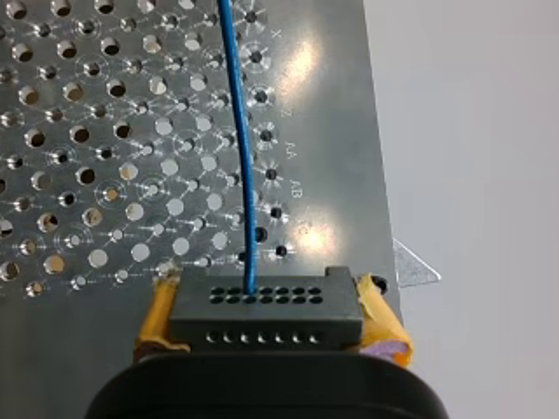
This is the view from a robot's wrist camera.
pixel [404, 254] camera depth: 30.4 cm
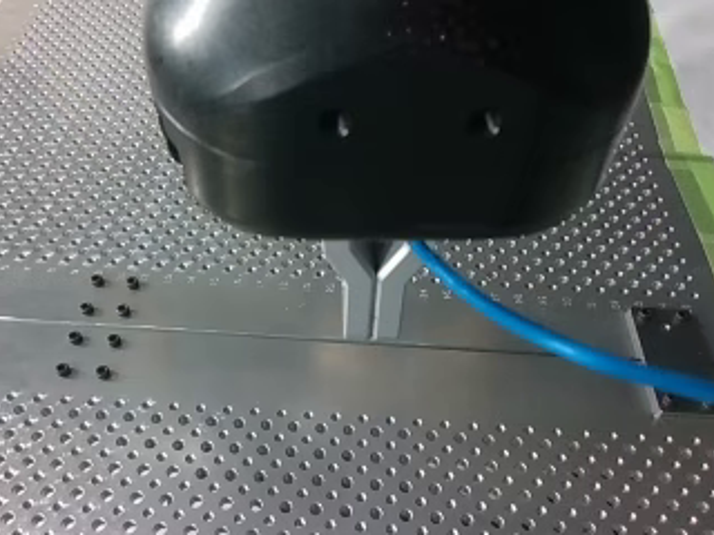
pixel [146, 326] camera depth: 53.7 cm
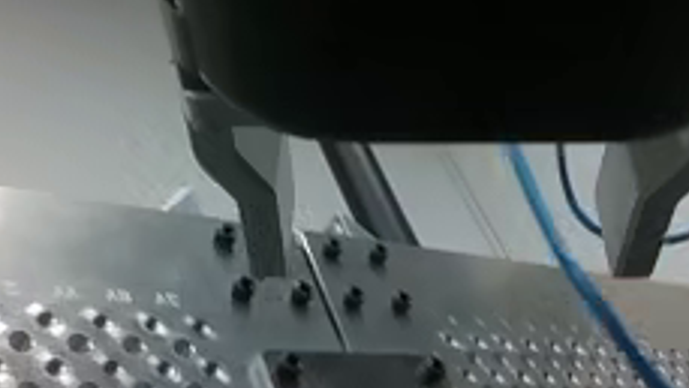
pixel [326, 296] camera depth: 41.7 cm
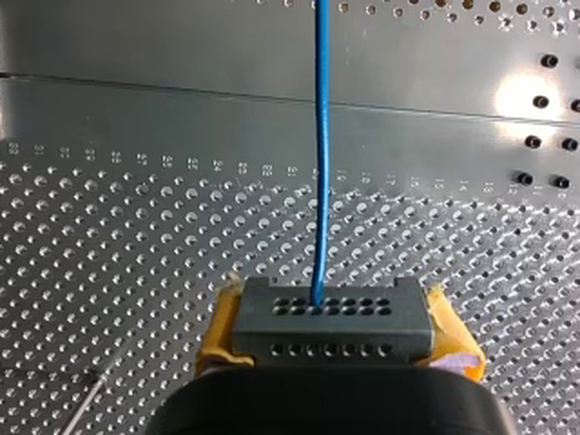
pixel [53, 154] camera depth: 44.6 cm
